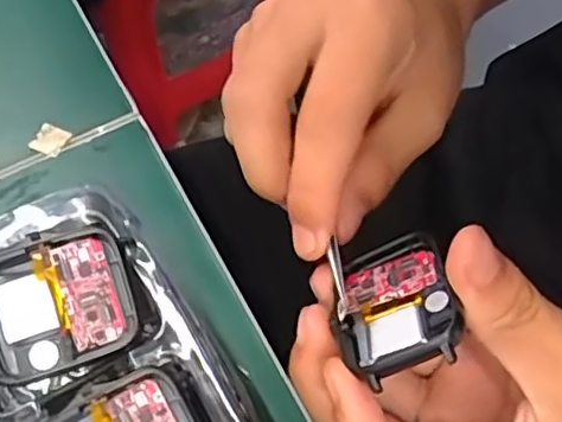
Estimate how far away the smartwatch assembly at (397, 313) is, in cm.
20.5
